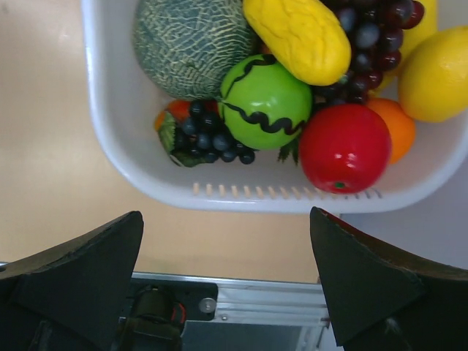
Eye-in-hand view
> How much is the width of the dark round fruit at (390, 40)?
1.8 centimeters
> How far into the scene is the bumpy green fruit at (265, 105), counting from the camera?
22.3 centimeters
